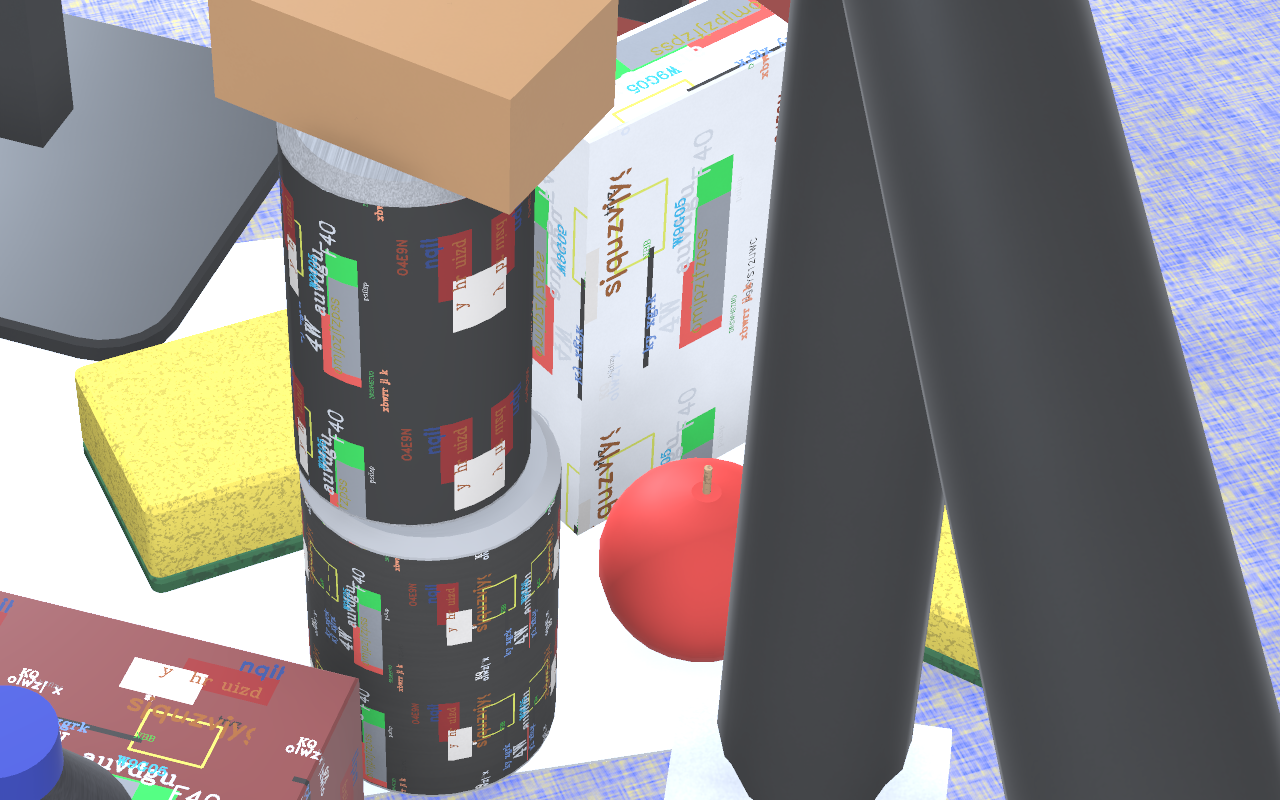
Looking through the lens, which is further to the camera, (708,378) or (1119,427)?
(708,378)

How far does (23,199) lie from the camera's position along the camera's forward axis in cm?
109.2

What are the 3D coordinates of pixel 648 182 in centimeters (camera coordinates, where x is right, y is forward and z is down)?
(0.3, 91.0, -6.5)

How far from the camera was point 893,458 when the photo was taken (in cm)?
64.4

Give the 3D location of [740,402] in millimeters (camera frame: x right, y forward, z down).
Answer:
(33, 1011, 1)

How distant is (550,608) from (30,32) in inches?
13.02

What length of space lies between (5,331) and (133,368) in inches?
3.17

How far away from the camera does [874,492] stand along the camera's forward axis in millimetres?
646

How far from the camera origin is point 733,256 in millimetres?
961

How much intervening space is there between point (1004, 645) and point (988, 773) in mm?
457

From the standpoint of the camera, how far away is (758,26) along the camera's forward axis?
3.034 feet

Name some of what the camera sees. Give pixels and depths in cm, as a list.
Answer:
- can [443,630]: 85.7 cm

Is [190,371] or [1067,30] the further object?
[190,371]

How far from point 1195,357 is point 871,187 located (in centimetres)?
48.0

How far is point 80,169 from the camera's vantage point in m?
1.105

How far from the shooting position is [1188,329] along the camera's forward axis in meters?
1.080

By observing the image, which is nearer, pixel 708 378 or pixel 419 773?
pixel 419 773

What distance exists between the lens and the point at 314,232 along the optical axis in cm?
77.3
